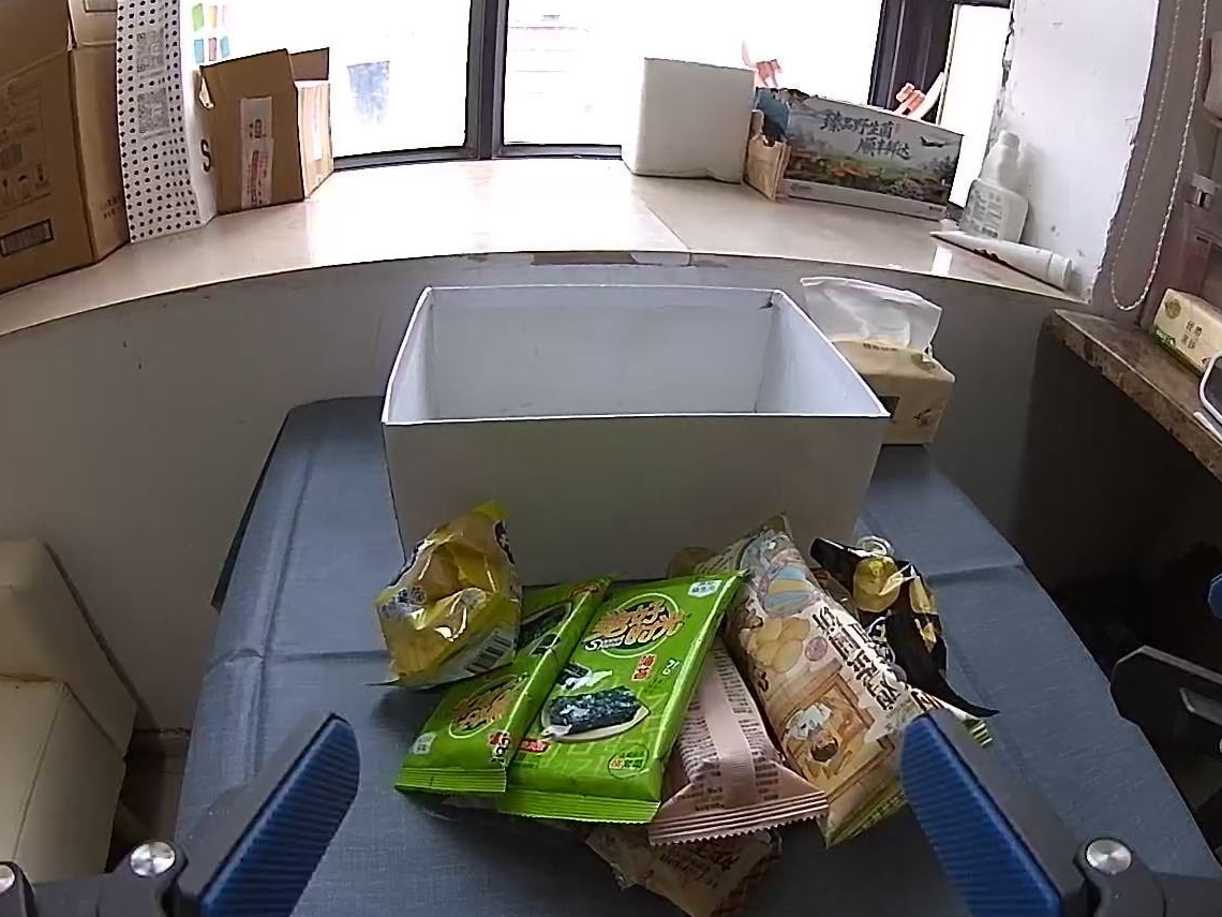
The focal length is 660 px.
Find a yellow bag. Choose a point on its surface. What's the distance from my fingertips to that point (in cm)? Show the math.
Where the fingertips would meet: pixel (633, 697), depth ≈ 13.1 cm
Yellow bag: pixel (448, 603), depth ≈ 31.1 cm
Ahead = object depth - fingertip depth = 31.1 - 13.1 = 18.0 cm
Right of the fingertips ≈ -9.1 cm
Down from the fingertips ≈ 0.3 cm
Total distance = √(ahead² + right² + down²) = √(18.0² + (-9.1)² + 0.3²) = 20.2 cm
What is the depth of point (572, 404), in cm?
55.4
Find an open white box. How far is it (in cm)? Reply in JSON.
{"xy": [635, 469], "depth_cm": 36.1}
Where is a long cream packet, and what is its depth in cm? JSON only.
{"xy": [817, 673], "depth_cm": 27.5}
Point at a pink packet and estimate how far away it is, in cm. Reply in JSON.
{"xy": [733, 765], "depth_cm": 24.1}
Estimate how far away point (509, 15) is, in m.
0.798
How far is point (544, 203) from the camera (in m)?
0.678
